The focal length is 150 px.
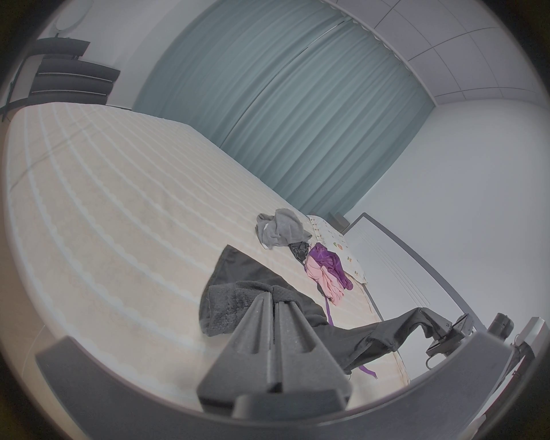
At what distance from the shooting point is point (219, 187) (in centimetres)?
63.2

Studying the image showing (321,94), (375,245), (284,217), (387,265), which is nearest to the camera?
(284,217)

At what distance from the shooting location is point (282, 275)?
46.5cm

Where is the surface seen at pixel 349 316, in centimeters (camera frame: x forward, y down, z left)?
(52.8, 41.5, -32.5)

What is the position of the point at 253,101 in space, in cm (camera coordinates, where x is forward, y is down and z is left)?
(133.0, -127.6, 22.0)

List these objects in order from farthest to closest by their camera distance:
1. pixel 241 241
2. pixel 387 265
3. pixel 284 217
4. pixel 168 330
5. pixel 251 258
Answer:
pixel 387 265
pixel 284 217
pixel 241 241
pixel 251 258
pixel 168 330

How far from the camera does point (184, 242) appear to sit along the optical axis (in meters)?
0.301

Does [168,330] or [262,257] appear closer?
[168,330]

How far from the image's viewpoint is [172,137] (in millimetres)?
688

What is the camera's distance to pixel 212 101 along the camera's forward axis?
52.25 inches

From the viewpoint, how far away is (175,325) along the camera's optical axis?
0.169 metres

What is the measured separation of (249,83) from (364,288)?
2204mm

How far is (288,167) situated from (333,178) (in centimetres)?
53.5

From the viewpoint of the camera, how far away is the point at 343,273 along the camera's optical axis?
59.2 centimetres

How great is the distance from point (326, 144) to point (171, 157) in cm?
149.9

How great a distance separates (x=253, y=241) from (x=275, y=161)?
1305 mm

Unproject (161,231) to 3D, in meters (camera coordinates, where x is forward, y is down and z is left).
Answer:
(0.275, 0.024, 0.245)

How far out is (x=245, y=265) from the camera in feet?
1.209

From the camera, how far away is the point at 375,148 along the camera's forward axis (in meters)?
1.447

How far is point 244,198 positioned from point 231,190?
77 millimetres

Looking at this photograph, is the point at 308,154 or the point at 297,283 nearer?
the point at 297,283

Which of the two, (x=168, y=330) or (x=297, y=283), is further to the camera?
(x=297, y=283)

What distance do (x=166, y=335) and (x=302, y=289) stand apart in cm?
41.9
